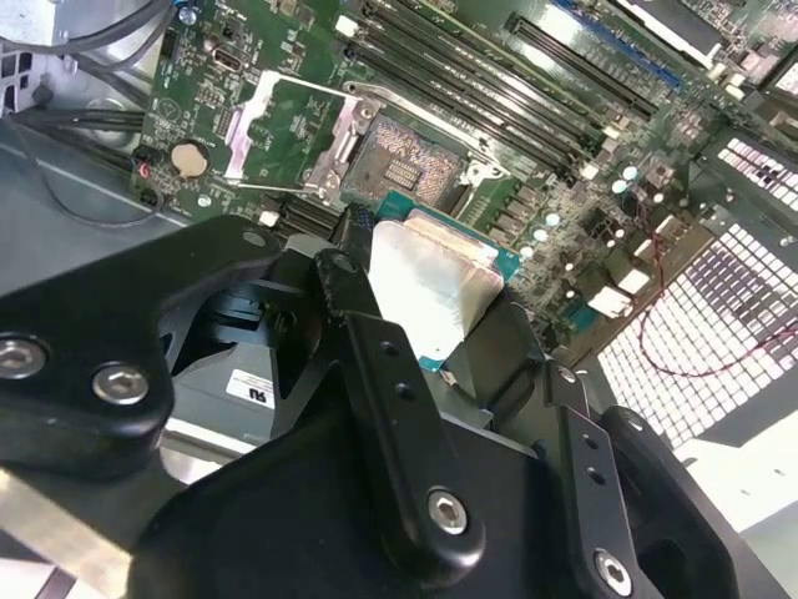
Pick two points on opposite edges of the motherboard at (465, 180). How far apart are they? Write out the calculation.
True size ~ 33.2 cm
Opposite edges: (135, 180), (691, 180)
Size in the image = 691 - 135 = 556 px
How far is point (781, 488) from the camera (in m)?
0.499
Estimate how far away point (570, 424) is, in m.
0.095
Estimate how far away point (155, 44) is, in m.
0.265
